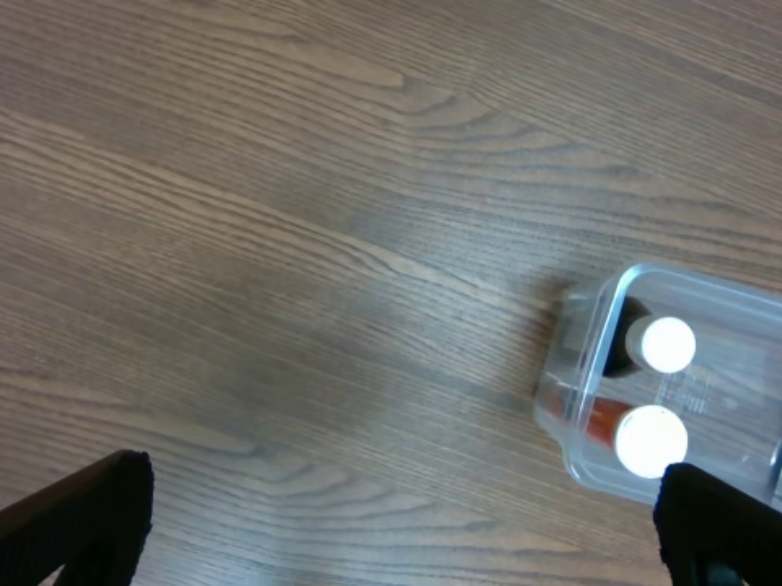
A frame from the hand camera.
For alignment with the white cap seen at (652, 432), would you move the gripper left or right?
right
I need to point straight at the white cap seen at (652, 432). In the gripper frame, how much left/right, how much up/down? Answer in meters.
right: 0.130 m, down: 0.112 m
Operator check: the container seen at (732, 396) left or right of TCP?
right
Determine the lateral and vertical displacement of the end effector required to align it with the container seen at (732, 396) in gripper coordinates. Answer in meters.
right: 0.252 m, down: 0.175 m
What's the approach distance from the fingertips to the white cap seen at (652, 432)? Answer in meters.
0.143 m
